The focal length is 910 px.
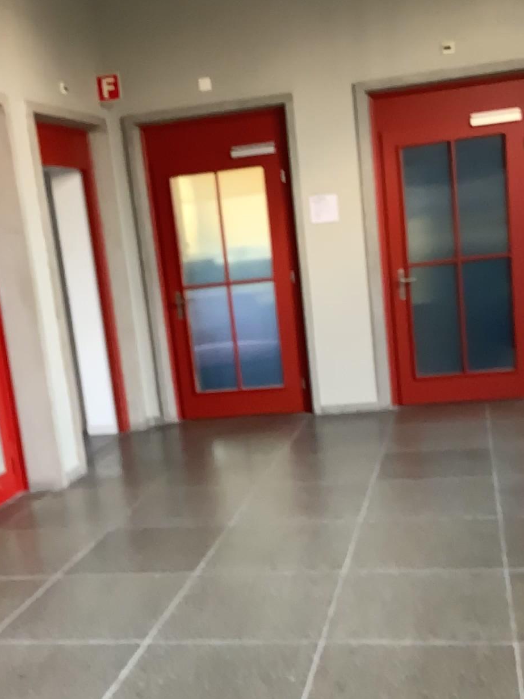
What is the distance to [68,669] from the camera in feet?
10.8

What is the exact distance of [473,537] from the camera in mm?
4222

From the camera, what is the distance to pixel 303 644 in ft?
10.9

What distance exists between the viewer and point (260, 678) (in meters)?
3.10

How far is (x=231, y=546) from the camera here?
4.40 metres

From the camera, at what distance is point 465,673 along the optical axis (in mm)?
2991

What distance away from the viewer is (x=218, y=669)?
10.5ft
